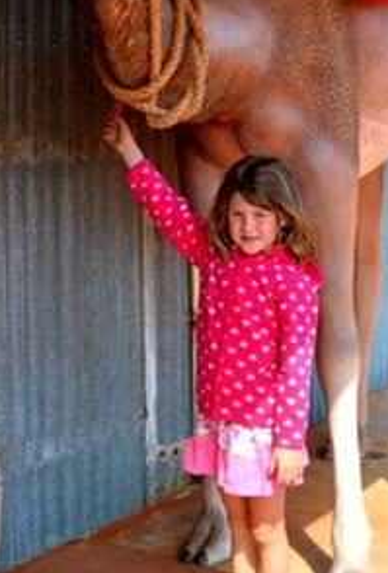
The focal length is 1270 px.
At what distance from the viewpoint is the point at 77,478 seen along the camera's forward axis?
4.89 meters

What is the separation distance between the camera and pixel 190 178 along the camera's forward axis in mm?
4582

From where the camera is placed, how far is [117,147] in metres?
3.87

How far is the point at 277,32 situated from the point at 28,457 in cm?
174

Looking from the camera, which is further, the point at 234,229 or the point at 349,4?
the point at 349,4

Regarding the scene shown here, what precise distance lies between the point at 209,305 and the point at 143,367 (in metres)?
1.66

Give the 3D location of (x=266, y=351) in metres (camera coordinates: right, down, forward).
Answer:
(0.20, 0.18, 3.54)

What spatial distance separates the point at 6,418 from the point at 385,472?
6.61 ft

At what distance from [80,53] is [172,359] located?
1.43 meters

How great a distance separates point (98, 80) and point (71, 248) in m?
0.65

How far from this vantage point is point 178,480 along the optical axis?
551 centimetres

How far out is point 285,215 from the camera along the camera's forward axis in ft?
11.5

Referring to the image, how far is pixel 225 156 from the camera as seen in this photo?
4.42m

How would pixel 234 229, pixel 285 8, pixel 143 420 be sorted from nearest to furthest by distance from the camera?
pixel 234 229, pixel 285 8, pixel 143 420

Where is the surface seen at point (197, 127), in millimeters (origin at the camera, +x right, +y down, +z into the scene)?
(13, -557, 4438)

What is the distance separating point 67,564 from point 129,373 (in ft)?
2.74

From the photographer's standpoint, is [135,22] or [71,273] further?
[71,273]

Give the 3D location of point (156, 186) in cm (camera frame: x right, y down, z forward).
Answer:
(-11, -30, 379)

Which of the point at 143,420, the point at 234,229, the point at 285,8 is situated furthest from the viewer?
the point at 143,420

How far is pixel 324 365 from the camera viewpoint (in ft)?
14.2

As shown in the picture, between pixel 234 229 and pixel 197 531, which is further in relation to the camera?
pixel 197 531

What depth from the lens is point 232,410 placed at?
11.8 ft

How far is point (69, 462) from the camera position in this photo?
4.83 metres
